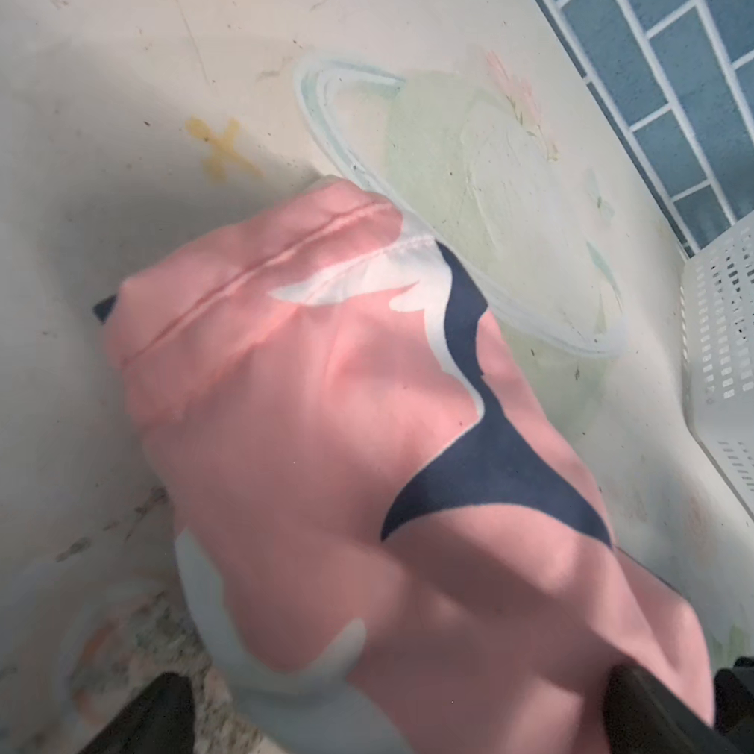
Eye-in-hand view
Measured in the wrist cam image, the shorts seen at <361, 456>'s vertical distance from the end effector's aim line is 4cm up.
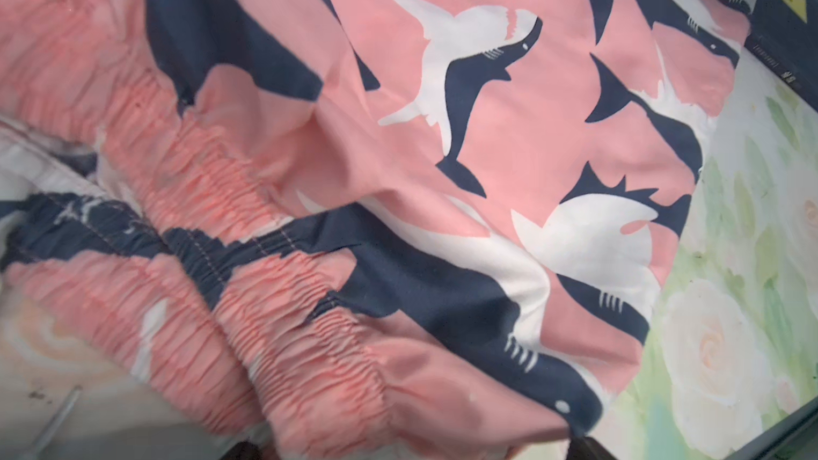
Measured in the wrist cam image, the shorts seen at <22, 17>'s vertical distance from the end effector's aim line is 9cm up.
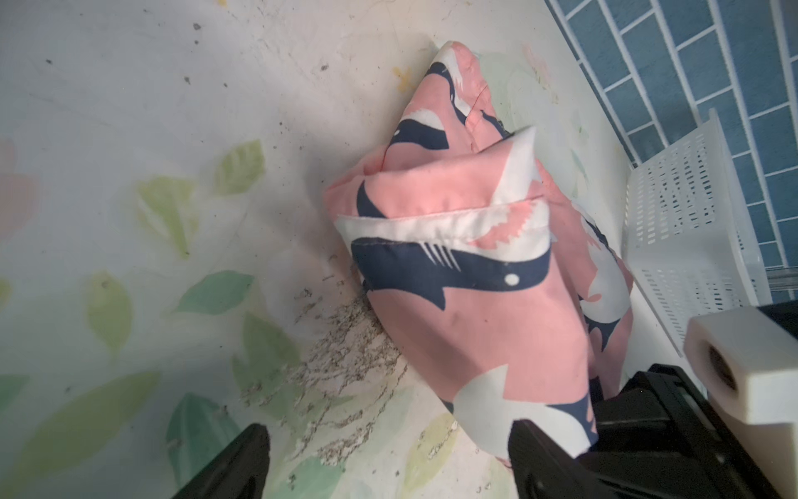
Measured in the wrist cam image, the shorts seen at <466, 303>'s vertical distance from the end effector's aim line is 3cm up.
